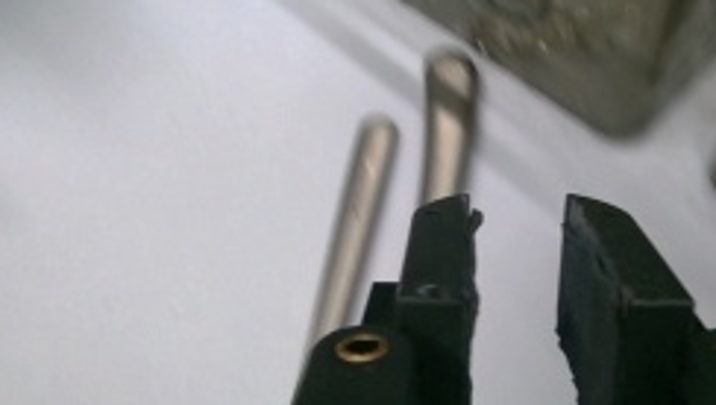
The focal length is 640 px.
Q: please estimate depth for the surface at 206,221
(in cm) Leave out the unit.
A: 21.4
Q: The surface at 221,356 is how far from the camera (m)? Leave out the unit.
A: 0.190
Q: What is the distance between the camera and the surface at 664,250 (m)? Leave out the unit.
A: 0.170
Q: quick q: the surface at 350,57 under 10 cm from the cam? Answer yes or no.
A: no
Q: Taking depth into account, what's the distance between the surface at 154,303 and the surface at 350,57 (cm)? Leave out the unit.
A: 10.6
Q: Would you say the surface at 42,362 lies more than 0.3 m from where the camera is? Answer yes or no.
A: no
